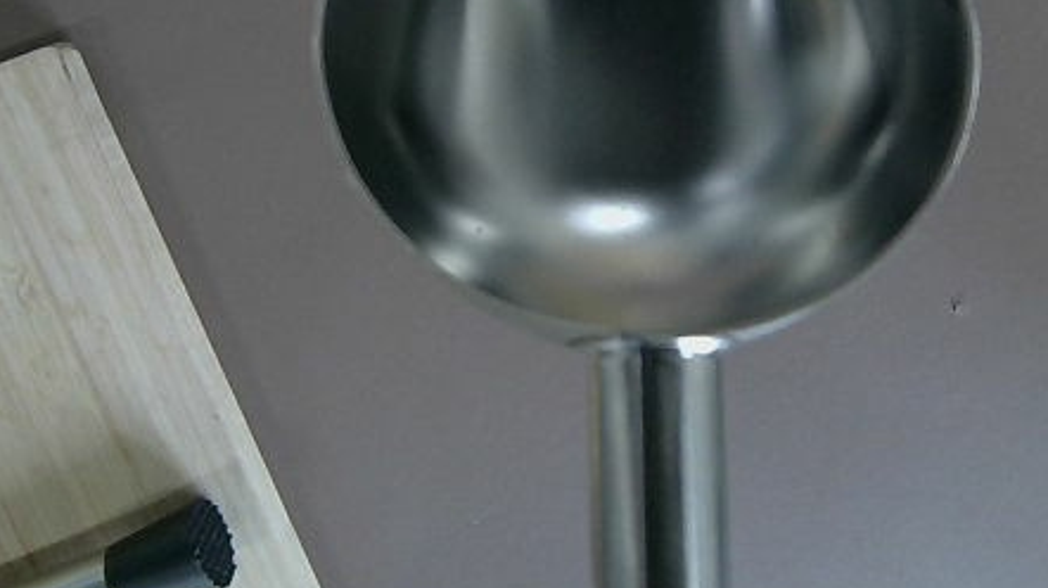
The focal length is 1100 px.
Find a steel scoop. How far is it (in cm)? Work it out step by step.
Location: (650, 27)
Opposite edges: (354, 163), (949, 163)
Size in the image = 949 - 354 = 595 px
Actual size ≈ 8.3 cm
Distance from the camera = focal length × actual size / size in the image = 1100 × 8.3 / 595 = 15.3 cm
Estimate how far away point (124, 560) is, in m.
0.375
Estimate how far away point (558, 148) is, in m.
0.142
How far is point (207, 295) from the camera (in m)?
0.401
